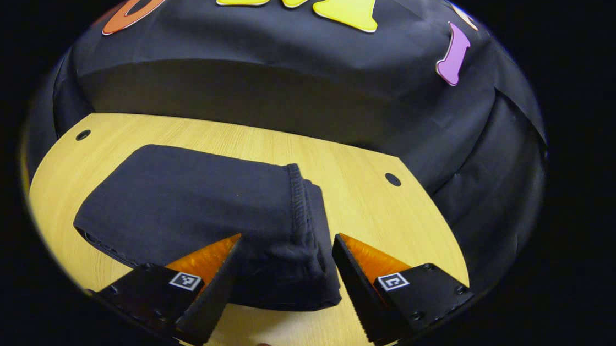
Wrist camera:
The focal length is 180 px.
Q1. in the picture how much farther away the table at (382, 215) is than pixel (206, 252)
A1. Around 22.6 centimetres

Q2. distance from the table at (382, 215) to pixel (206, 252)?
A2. Around 32.1 centimetres

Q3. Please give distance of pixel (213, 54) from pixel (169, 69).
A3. Around 11.1 centimetres

